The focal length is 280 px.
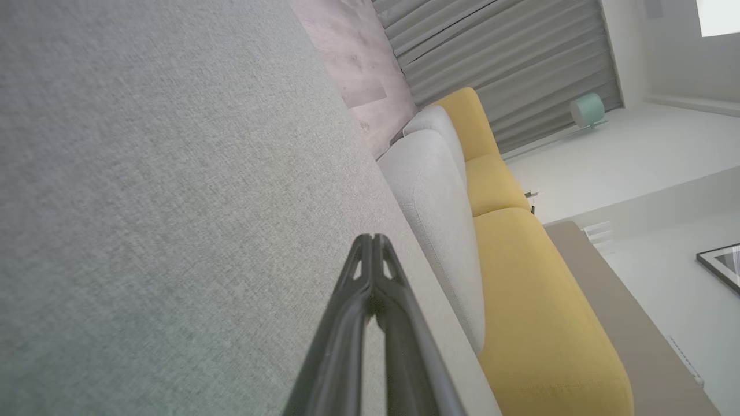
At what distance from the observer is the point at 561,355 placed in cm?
75.2

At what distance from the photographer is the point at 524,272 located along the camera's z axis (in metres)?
1.093

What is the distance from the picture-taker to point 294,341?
0.535ft

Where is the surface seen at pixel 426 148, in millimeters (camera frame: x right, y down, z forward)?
(227, -287, 1121)

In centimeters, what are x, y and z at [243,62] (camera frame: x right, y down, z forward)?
(-9.6, -12.1, 21.1)

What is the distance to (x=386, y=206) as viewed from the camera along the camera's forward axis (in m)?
0.369

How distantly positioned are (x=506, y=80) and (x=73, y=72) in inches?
148.74

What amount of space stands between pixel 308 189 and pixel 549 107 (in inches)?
150.12

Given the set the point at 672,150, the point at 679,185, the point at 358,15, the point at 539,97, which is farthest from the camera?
the point at 539,97

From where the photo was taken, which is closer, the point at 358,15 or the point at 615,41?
the point at 358,15

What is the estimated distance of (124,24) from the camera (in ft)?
0.454

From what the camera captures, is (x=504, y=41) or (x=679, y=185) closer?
(x=679, y=185)

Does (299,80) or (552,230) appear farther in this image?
(552,230)

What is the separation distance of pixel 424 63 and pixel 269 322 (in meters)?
3.710

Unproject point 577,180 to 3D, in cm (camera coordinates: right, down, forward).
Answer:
(157.9, -30.0, 209.7)

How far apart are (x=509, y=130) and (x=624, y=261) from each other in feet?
7.232

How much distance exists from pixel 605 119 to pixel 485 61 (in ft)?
4.672

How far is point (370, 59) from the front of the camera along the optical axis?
7.071 ft

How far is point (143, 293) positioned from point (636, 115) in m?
3.842

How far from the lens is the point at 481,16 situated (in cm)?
294.0

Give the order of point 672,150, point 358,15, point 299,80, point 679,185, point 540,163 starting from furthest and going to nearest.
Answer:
1. point 540,163
2. point 358,15
3. point 672,150
4. point 679,185
5. point 299,80

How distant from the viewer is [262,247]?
0.545ft

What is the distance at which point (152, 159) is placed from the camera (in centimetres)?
12.9
